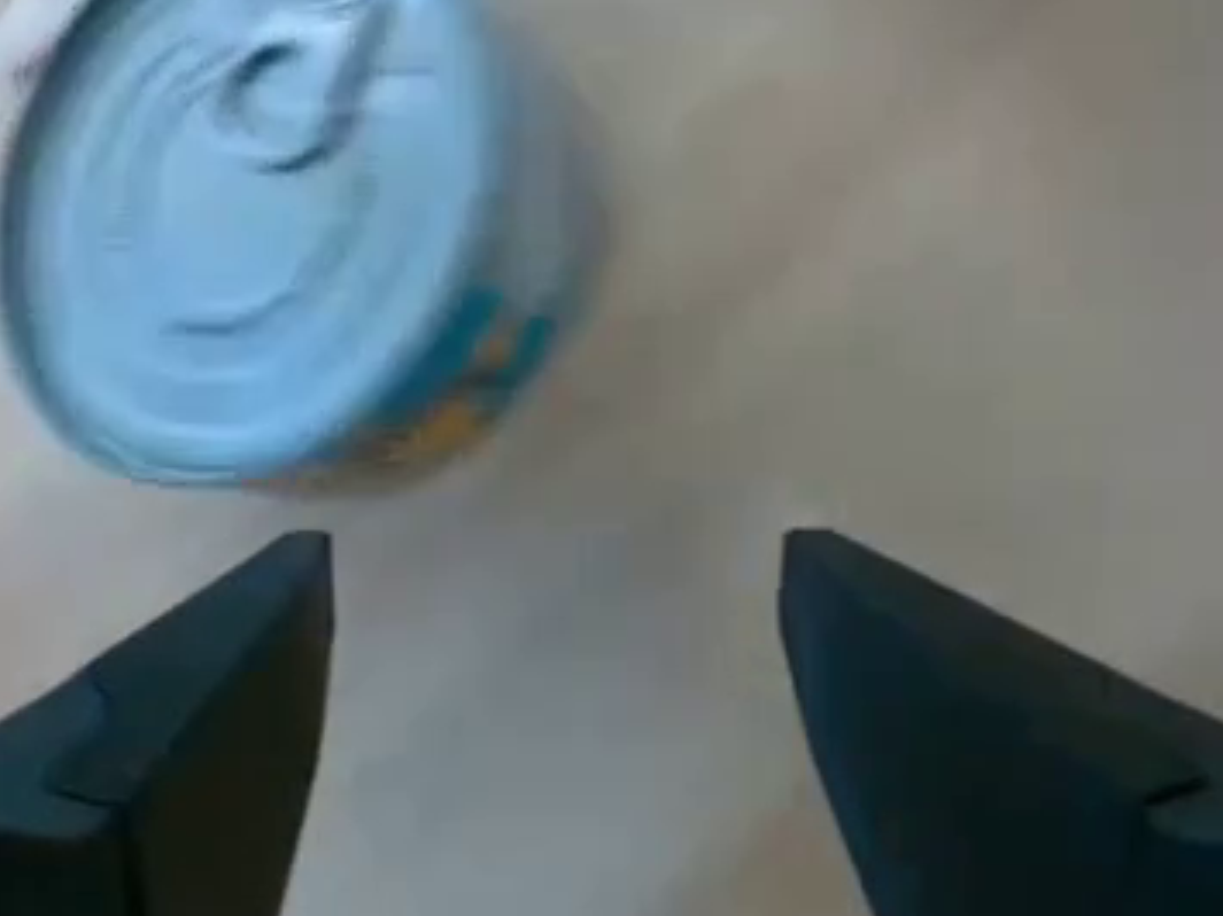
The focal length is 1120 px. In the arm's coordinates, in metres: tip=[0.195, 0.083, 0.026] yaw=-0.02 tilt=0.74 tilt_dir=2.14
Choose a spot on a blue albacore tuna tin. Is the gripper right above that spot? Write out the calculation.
Blue albacore tuna tin: at (291, 239)
Going straight down, the gripper lands at: (686, 607)
Gap right in the image: about -0.039 m
Gap up in the image: about 0.045 m
Image right, in the arm's axes = (cos(yaw), sin(yaw)) = (cos(-0.02), sin(-0.02)) = (1.000, -0.020)
Image up, in the arm's axes = (-sin(yaw), cos(yaw)) = (0.020, 1.000)
Move = gap right * image right + gap up * image up = -0.039 * (1.000, -0.020) + 0.045 * (0.020, 1.000) = (-0.038, 0.046) m
Target = tip + move = (0.195, 0.083) + (-0.038, 0.046) = (0.157, 0.129) m
Length of the move = sqrt((-0.038)^2 + 0.046^2) = 0.060 m
Lined up (within 0.02 m)? 0.060 >= 0.02, so no
